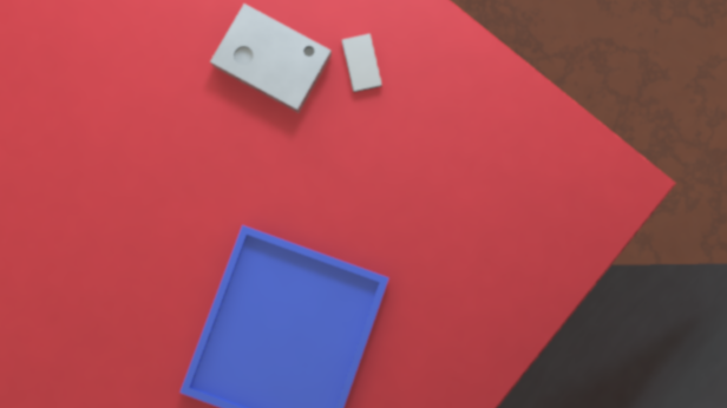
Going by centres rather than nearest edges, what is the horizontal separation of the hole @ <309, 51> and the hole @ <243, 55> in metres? About 0.06 m.
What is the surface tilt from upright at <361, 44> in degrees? About 90 deg.
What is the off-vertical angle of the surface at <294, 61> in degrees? About 90 deg.
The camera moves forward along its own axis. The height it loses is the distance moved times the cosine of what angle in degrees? About 4 deg.
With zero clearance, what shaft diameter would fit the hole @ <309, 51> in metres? About 0.01 m.
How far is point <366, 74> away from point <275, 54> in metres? About 0.09 m.
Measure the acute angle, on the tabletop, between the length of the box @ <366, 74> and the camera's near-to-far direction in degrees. About 17 deg.
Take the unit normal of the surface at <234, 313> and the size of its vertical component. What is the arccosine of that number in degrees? About 0 deg.
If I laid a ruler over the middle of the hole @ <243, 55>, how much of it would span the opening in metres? About 0.02 m.
